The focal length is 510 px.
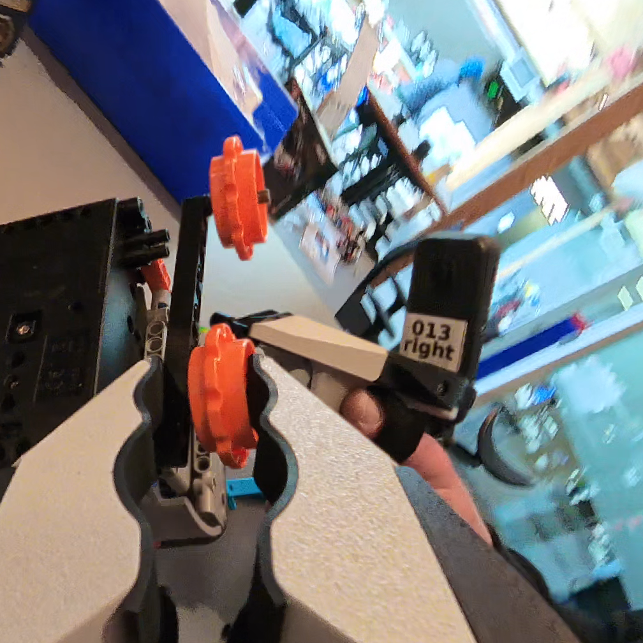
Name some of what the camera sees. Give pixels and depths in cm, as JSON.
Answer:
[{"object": "blue bin", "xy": [147, 56], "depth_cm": 45.8}, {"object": "brick-built vehicle", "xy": [21, 354], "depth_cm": 14.0}, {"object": "orange wheel", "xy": [220, 394], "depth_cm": 12.4}]

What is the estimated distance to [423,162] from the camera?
9.756 feet

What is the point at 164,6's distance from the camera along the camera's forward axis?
453mm

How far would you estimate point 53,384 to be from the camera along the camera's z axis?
0.133 meters

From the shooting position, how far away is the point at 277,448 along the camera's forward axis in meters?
0.098

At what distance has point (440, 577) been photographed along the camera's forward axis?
0.073 meters

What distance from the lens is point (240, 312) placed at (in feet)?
1.660

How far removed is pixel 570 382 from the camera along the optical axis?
441.5 centimetres

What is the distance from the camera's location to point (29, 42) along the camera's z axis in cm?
44.7
